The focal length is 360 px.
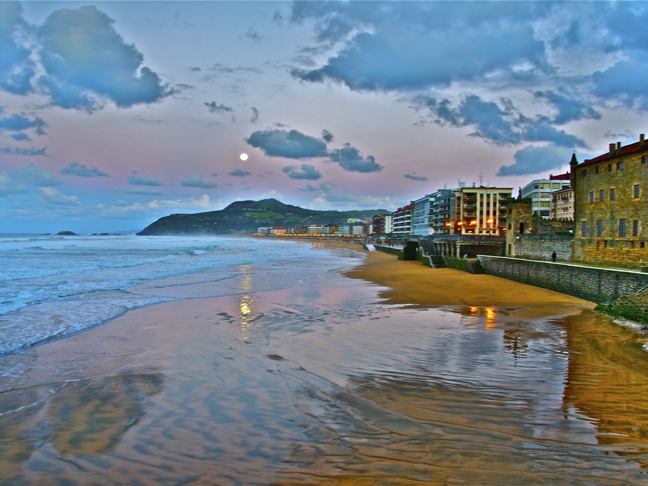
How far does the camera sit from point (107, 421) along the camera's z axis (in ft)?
22.7

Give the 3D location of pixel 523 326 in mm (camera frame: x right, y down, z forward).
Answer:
(7641, 3211, 13579)

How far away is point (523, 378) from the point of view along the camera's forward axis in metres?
8.48

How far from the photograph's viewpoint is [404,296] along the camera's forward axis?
2096 centimetres

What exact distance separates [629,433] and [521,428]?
1836 mm

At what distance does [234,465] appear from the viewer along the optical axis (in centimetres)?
551

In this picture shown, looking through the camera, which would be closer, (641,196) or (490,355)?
(490,355)

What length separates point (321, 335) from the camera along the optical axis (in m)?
12.5

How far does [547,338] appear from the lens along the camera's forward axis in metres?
11.9

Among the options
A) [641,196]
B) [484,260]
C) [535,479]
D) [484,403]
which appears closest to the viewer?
[535,479]

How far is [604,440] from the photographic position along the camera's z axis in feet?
19.2

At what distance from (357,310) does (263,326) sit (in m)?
4.78

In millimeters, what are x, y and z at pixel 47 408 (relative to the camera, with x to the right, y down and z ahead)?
(-5554, 3340, 7561)

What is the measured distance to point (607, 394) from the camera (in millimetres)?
7541

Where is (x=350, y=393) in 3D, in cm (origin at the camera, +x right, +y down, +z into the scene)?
(58, 323, 777)

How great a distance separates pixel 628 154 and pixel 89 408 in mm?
34012

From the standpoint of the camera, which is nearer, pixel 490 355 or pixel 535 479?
pixel 535 479

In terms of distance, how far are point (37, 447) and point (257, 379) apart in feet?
13.3

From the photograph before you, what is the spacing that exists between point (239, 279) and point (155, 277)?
7060 millimetres

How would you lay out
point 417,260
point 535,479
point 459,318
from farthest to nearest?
1. point 417,260
2. point 459,318
3. point 535,479

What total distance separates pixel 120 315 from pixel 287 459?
532 inches

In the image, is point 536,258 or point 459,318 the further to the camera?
point 536,258

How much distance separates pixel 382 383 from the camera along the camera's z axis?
8.24m
